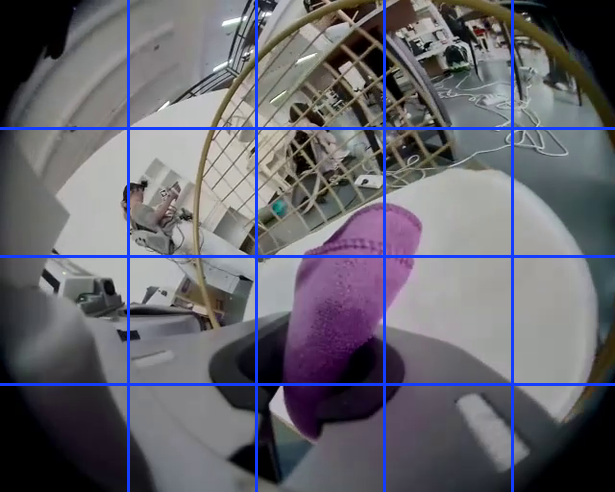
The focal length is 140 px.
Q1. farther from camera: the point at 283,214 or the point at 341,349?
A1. The point at 283,214.

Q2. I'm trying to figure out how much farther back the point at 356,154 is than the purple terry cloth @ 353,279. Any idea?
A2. Approximately 118.4 cm.

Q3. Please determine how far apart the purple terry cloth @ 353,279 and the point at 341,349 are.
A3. Approximately 3.7 cm.

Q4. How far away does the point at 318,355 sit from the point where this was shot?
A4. Approximately 6.3 cm.

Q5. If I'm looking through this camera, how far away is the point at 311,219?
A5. Approximately 121.7 cm.

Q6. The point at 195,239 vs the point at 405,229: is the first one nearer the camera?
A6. No.

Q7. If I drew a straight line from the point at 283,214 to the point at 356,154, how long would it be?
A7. Approximately 108.5 cm.

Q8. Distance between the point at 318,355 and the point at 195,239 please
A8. Approximately 32.3 cm.

